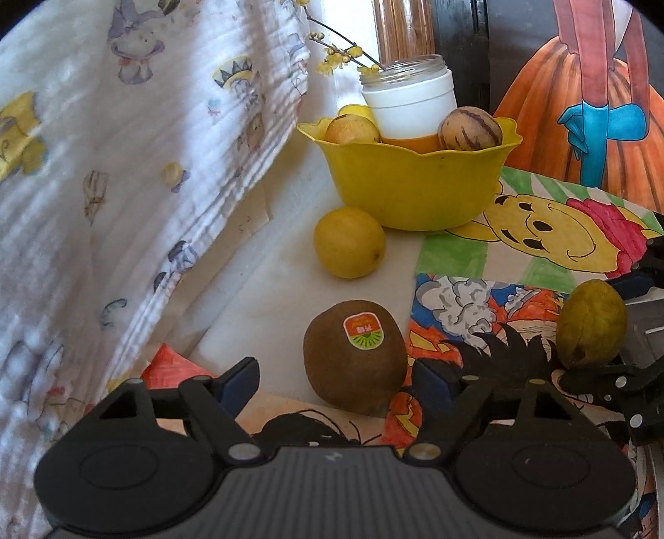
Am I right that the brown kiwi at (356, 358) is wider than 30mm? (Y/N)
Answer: Y.
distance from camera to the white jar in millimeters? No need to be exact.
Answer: 201mm.
